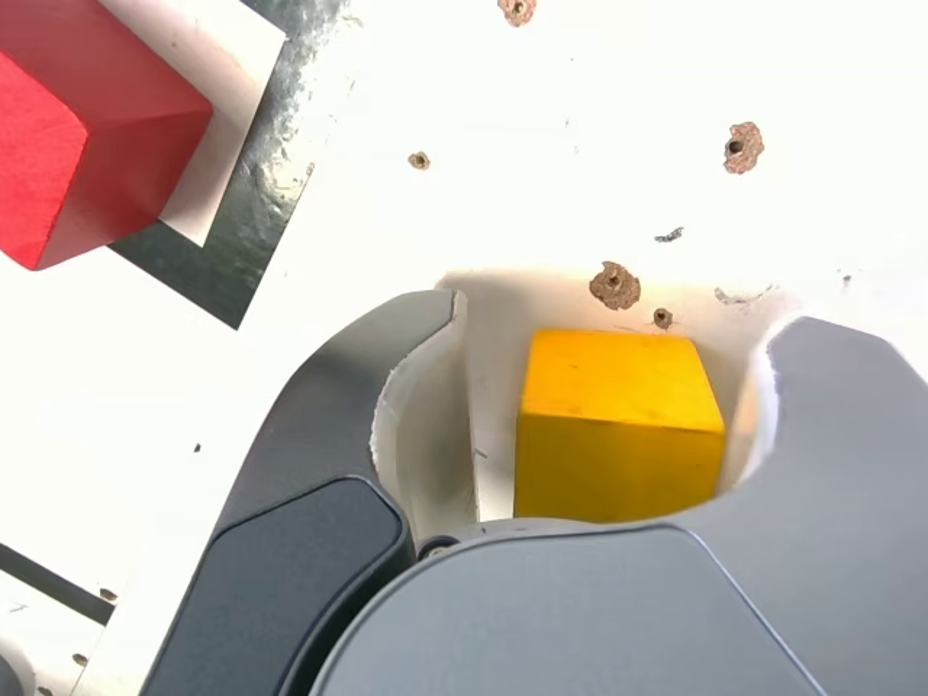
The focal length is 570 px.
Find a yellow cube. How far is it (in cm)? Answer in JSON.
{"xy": [622, 421], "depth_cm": 10.7}
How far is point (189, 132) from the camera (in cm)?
13.5
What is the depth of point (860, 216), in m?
0.121
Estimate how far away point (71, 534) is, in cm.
23.1
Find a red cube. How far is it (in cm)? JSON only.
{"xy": [80, 131], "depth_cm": 10.3}
